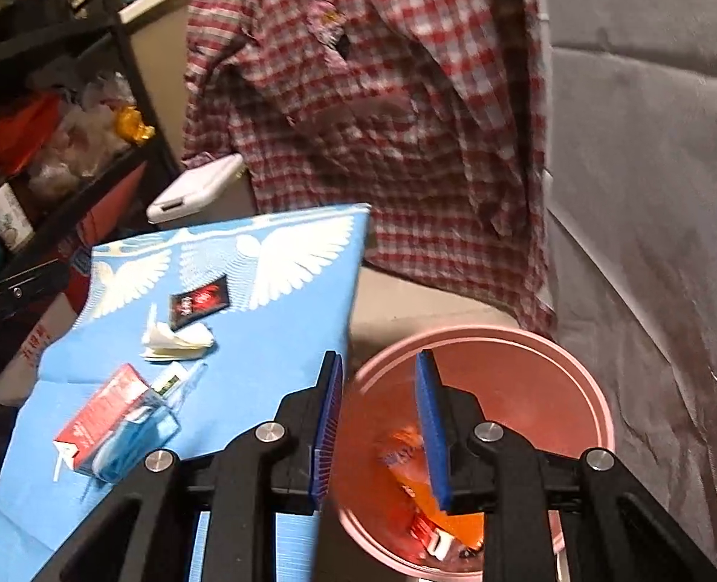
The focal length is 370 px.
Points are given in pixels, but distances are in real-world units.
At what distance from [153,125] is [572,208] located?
0.94 metres

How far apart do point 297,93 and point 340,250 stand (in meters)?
0.44

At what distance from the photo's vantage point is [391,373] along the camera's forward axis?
37.3 cm

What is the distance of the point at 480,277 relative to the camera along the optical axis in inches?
28.06

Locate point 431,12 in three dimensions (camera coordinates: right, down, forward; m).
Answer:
(0.089, -0.354, 0.371)

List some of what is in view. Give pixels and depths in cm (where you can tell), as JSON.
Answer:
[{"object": "red checked shirt", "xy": [378, 89], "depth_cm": 56.9}, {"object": "red-and-white carton", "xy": [103, 418], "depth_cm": 26.0}, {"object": "crumpled white napkin", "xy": [175, 339], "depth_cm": 35.2}, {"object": "blue winged tablecloth", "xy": [269, 349], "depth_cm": 35.1}, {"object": "black-and-red sachet", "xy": [199, 300], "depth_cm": 44.6}, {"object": "blue-and-clear package", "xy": [142, 445]}]

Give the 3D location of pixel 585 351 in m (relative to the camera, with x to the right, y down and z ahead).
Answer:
(0.236, 0.066, 0.334)

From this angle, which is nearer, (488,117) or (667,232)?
(667,232)

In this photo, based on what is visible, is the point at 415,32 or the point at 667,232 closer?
the point at 667,232

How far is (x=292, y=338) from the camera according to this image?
0.35 metres

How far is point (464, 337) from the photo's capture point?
0.37 metres

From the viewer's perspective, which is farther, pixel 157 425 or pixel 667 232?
pixel 157 425

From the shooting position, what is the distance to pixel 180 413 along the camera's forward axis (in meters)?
0.31

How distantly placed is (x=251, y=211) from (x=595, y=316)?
0.79 metres

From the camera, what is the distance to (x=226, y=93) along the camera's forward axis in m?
0.72

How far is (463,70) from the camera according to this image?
377 millimetres

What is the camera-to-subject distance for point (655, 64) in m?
0.14

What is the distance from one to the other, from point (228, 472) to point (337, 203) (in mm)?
831
